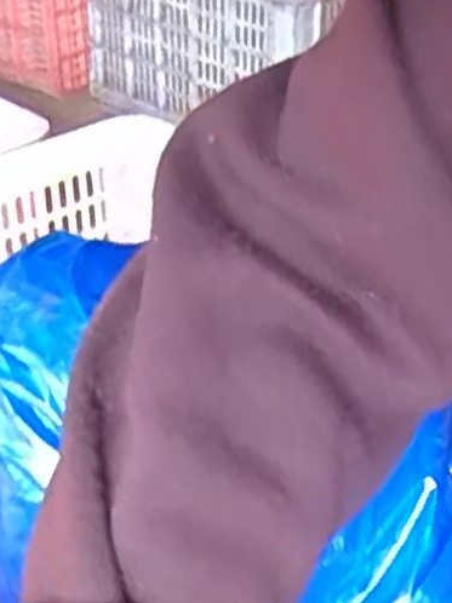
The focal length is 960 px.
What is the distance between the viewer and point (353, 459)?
11.74 inches

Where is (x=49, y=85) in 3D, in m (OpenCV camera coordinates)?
(-0.317, -0.388, 1.705)

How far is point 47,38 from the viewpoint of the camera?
164.6 centimetres

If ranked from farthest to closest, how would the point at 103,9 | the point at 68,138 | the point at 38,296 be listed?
the point at 103,9
the point at 68,138
the point at 38,296

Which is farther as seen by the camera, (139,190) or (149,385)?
(139,190)

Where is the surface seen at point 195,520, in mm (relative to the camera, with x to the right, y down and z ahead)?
(-8, 58, 261)

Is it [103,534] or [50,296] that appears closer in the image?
[103,534]

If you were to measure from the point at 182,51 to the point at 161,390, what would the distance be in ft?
4.278

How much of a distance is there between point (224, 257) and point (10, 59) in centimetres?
157.3

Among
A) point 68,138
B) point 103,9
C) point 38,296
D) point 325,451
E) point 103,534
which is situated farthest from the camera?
point 103,9

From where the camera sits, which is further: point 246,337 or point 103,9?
point 103,9

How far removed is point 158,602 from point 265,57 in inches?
47.07

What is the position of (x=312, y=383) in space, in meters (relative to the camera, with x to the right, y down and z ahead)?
(0.026, 0.024, 0.289)

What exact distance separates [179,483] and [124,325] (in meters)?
0.061

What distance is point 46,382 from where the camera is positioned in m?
0.331

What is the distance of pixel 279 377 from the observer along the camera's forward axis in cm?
28.2

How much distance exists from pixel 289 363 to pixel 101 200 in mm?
699

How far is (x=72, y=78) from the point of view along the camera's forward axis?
5.549 feet

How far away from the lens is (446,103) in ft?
0.828

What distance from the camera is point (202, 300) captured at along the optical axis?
0.878ft

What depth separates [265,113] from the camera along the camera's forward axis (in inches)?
12.10

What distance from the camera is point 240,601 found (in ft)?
0.874

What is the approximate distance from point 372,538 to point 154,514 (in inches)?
4.01
